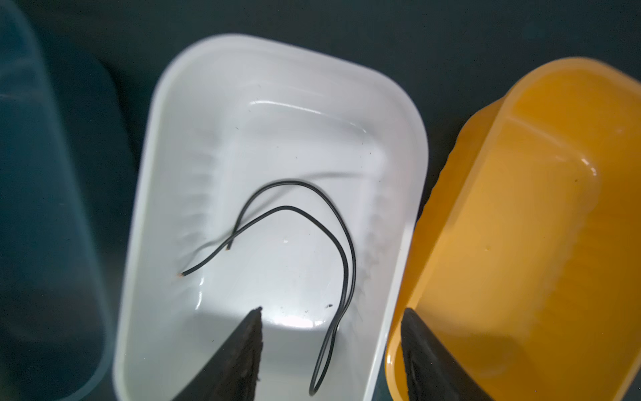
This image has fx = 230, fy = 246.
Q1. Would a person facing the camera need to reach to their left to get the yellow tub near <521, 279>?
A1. yes

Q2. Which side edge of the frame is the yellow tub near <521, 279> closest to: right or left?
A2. right

